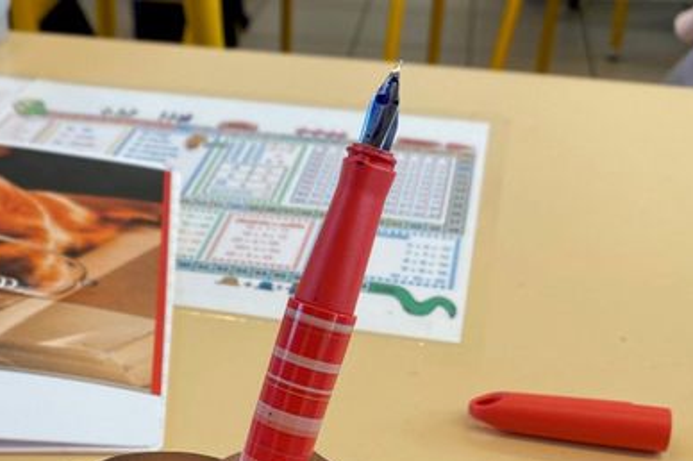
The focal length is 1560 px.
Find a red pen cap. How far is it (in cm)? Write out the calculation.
Pixel: (576, 419)
Opposite edges: (470, 406), (668, 431)
Size in the image = √((668 − 470)² + (431 − 406)²) = 200 px
Real size ≈ 6.0 cm
Depth = focal length × real size / size in the image = 1560 × 6.0 / 200 = 46.8 cm
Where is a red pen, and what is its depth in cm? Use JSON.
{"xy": [318, 322], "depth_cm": 35.0}
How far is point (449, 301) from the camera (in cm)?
53.8
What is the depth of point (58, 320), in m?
0.519
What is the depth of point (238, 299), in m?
0.544
